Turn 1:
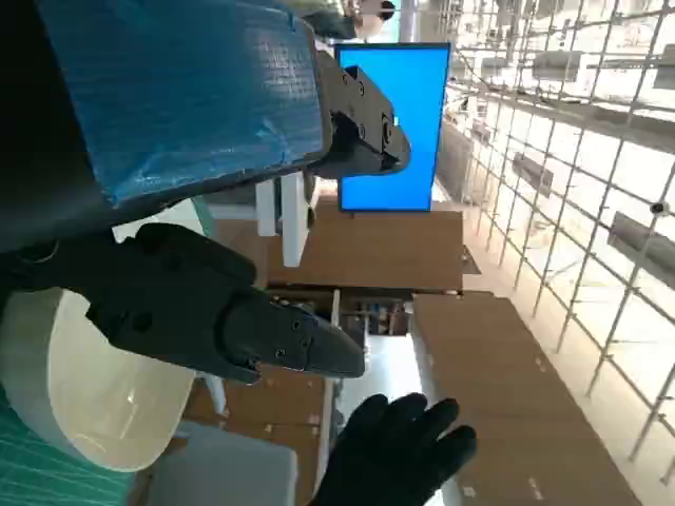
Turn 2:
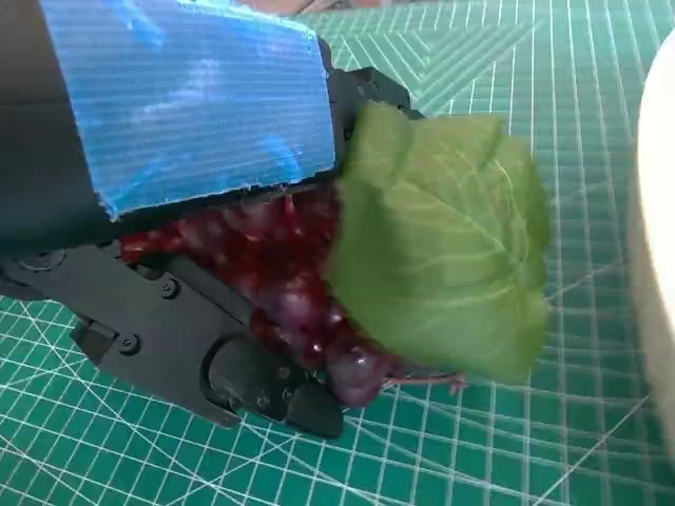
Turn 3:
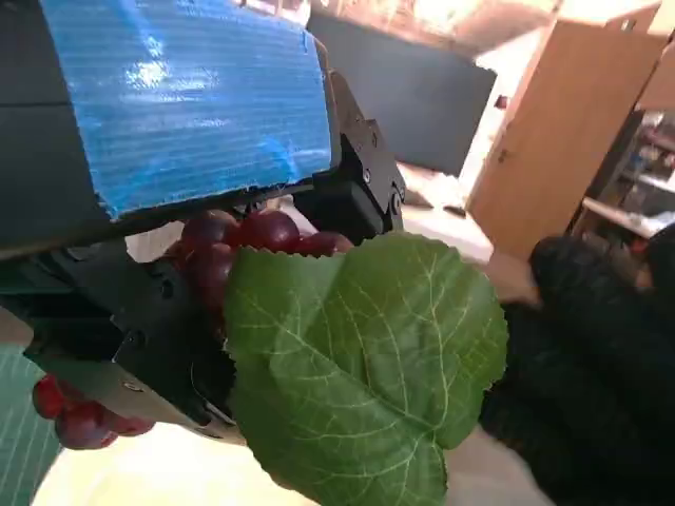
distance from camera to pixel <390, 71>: 4.2 feet
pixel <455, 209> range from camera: 5.0 feet
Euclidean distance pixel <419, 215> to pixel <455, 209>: 0.9 feet
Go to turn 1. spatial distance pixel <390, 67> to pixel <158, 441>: 4.3 feet
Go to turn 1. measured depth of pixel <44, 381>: 0.8 feet
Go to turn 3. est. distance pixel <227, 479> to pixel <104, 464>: 0.3 feet
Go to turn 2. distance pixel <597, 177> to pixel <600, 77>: 0.3 feet
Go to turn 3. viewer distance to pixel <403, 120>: 4.4 feet
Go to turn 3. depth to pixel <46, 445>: 1.1 feet
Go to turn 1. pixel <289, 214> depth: 4.8 feet
